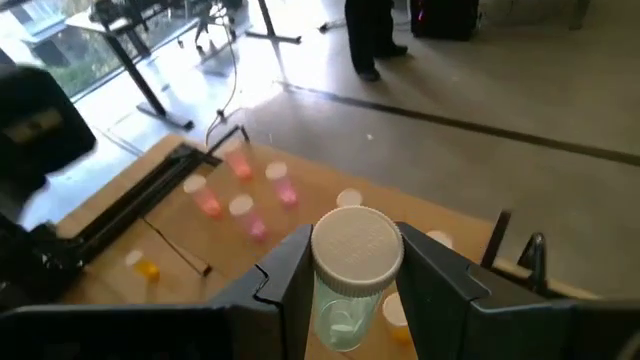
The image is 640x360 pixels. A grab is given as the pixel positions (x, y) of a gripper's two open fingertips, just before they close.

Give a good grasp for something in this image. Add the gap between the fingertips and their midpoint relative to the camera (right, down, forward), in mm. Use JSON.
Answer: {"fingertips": [[188, 208], [219, 186]], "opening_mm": 48, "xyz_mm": [-163, 23, 432]}

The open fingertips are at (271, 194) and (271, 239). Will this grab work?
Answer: No

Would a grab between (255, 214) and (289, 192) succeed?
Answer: No

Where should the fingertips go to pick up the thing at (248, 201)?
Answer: [[231, 231], [267, 208]]

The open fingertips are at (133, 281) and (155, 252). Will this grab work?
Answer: Yes

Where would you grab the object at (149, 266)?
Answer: [[133, 277], [154, 255]]

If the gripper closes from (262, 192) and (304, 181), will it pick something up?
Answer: Yes

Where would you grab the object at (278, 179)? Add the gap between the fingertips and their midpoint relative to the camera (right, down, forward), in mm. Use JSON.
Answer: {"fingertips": [[265, 193], [299, 179]], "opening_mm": 47, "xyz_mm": [-55, 8, 415]}

